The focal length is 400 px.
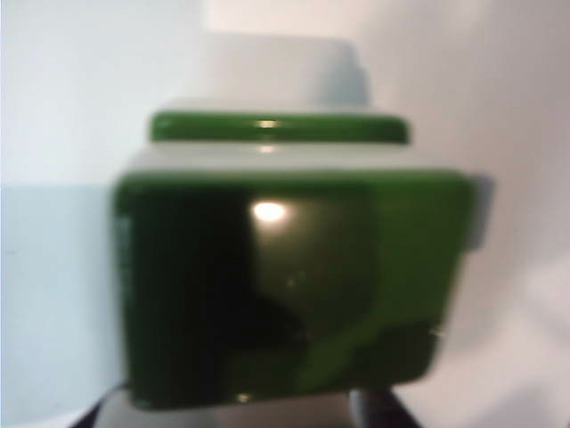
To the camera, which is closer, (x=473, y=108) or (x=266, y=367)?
(x=266, y=367)

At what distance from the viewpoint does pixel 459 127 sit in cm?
8.3

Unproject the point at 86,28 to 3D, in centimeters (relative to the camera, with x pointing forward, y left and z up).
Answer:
(6.5, 3.3, 3.0)

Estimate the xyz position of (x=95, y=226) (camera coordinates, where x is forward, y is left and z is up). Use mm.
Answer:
(79, 38, -2)

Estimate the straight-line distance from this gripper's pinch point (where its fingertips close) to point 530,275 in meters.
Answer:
0.074

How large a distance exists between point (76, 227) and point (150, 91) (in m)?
0.030

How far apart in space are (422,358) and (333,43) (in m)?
0.056

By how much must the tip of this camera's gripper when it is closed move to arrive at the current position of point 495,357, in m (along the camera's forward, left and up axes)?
(0.018, -0.066, -0.002)

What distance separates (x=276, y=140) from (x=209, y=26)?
2.2cm

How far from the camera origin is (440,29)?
75mm

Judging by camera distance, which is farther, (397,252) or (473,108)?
(473,108)

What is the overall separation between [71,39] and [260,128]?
3.4 cm

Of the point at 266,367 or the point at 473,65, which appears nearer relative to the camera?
the point at 266,367

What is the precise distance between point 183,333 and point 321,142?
1.48 inches

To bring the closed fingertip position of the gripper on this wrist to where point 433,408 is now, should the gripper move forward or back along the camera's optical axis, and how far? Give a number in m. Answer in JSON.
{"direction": "forward", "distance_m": 0.023}

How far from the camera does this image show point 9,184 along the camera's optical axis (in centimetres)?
7.3

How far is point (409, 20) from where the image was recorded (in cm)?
7.3

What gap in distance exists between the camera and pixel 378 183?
0.052 m

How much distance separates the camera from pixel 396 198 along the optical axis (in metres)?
0.052

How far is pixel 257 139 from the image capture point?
0.067m

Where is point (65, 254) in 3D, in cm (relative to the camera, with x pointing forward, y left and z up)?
(8.0, 4.5, -0.8)

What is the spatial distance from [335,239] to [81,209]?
0.052 meters

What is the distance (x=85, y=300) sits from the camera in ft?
0.279

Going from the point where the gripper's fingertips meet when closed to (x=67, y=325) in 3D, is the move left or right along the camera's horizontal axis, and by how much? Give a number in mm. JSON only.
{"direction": "left", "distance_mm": 39}

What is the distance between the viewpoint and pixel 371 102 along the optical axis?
7.8 centimetres
